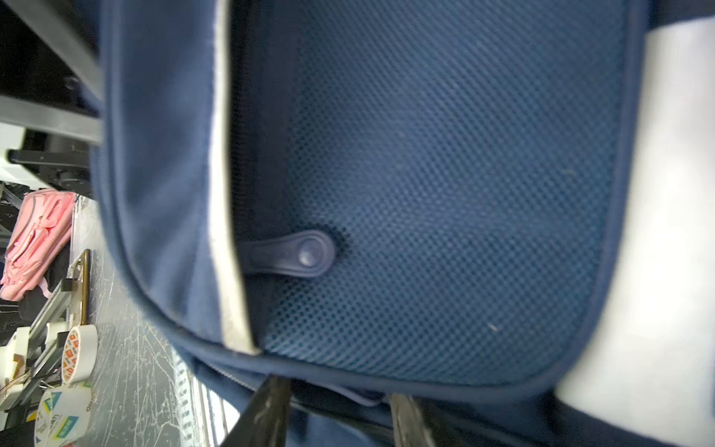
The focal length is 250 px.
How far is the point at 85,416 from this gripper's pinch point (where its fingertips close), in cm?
63.6

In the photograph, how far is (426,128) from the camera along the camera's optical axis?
0.065m

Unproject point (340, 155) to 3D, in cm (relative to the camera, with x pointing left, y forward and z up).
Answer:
(0.1, 6.6, 1.7)

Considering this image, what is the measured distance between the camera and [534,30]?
64 millimetres

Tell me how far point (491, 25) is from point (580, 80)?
0.085 feet

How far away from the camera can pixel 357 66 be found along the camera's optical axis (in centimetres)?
6.8

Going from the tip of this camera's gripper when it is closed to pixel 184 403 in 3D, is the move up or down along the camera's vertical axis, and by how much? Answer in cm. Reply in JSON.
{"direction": "down", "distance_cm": 15.4}

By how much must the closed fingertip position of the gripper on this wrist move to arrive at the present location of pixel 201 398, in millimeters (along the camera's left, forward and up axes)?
(166, 196, -139)

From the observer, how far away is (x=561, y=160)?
0.208 ft

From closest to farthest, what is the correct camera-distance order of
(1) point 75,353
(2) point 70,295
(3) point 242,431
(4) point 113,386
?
(3) point 242,431
(4) point 113,386
(1) point 75,353
(2) point 70,295

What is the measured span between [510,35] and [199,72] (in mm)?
78

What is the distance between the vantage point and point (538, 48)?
0.209ft

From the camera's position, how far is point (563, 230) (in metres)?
0.064

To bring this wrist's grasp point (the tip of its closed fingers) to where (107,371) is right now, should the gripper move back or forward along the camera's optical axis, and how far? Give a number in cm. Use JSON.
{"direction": "forward", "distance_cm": 33.8}

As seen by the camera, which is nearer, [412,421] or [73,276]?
[412,421]

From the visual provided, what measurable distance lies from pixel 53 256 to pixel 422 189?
1.140m

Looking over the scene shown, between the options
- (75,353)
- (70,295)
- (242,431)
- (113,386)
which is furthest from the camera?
(70,295)

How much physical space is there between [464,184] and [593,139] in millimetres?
34

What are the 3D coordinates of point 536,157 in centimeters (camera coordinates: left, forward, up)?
(-4.8, 6.3, 1.6)

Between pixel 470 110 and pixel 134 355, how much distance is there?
53.2 cm

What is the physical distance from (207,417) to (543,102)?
0.375 meters

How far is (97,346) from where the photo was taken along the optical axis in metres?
0.473

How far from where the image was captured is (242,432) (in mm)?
61

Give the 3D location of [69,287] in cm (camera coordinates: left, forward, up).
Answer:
(63.1, 57.3, -13.5)

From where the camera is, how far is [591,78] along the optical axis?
6.3 cm

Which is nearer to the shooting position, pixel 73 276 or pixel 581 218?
pixel 581 218

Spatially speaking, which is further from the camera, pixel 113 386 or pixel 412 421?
pixel 113 386
